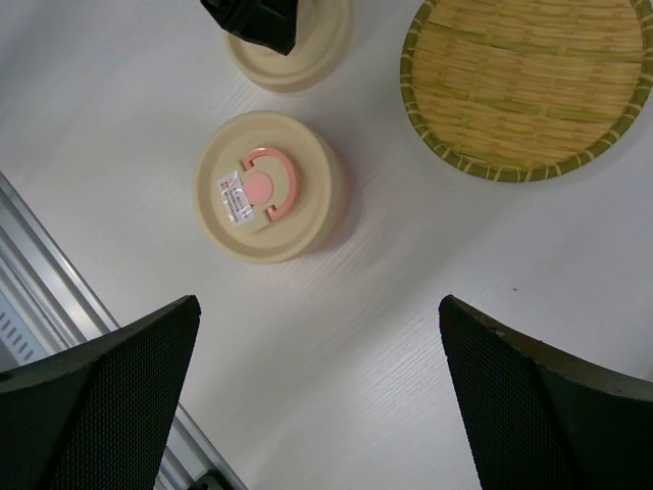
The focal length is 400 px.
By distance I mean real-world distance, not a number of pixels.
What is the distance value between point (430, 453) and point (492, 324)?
281mm

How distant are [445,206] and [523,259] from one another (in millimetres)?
76

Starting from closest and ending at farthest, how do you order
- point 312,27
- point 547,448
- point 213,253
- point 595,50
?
point 547,448, point 595,50, point 312,27, point 213,253

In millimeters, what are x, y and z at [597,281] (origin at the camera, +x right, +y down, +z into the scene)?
(212, 26, 309)

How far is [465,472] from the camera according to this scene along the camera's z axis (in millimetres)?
338

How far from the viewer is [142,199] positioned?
15.87 inches

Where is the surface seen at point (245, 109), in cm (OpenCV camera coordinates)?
(-7.6, -13.0, 37.3)

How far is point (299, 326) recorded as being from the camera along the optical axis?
369 mm

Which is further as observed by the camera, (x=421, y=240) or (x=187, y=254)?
(x=187, y=254)

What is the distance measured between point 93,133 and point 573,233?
463mm

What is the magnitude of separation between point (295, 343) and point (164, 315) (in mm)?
259

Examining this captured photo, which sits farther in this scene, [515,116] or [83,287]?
[83,287]

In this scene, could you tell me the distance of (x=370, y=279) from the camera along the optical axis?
35.1cm

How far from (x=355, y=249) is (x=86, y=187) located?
0.295 m

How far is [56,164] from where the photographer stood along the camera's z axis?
1.402 ft

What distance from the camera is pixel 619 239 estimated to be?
0.998 ft

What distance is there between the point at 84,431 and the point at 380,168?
301 mm

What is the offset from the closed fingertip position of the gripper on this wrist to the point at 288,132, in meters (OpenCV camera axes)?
(-0.025, -0.106, 0.148)

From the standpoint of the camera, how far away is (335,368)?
1.188ft

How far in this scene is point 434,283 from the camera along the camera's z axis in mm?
339

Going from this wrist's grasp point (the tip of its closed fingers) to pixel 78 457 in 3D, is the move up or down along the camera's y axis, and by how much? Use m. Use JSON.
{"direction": "down", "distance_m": 0.021}

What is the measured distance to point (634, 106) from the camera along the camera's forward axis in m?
0.282

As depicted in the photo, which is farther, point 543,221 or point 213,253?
point 213,253

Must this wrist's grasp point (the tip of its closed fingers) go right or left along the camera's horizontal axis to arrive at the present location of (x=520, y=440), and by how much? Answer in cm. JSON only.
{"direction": "right", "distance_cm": 4.8}

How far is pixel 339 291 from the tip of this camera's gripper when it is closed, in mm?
211

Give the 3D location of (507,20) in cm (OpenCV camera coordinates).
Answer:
(14.2, -17.8, 30.9)

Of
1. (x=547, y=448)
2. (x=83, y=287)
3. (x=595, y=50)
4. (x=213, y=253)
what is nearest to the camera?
(x=547, y=448)
